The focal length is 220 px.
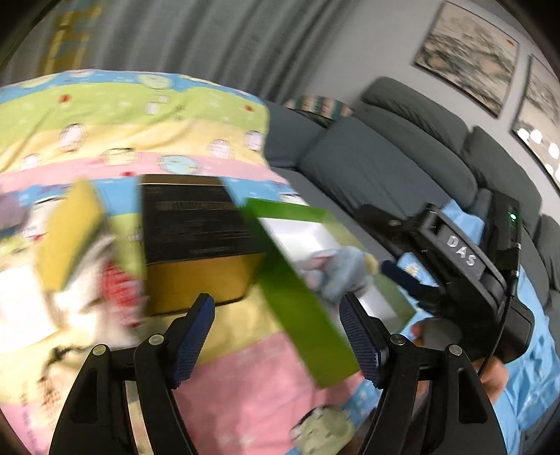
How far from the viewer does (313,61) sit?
3.416 feet

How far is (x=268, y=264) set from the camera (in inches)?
10.48

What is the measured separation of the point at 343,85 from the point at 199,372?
4.921ft

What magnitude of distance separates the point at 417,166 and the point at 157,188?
88.2 cm

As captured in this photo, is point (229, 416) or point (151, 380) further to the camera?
point (229, 416)

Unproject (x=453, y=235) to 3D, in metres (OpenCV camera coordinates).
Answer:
(0.104, -0.002, 0.096)

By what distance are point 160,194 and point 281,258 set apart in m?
0.156

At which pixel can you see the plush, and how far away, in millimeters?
(343, 269), 280 millimeters

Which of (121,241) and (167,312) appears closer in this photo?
(167,312)

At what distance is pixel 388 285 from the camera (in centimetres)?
33.1

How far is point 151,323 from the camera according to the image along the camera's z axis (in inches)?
7.45

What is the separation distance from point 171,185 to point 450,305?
317mm

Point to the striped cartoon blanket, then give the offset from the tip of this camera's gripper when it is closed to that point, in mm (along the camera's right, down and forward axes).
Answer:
[147, 115], offset (-333, -352, 281)

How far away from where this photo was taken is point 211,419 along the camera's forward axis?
5.53 inches

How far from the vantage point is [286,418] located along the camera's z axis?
0.165 metres

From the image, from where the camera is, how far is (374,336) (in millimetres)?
75

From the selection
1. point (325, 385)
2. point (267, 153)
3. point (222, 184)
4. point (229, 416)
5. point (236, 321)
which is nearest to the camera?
point (229, 416)

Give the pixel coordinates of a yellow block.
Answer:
(70, 238)

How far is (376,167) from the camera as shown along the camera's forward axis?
0.712 metres

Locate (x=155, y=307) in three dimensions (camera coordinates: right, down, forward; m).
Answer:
(-0.124, 0.070, 0.187)
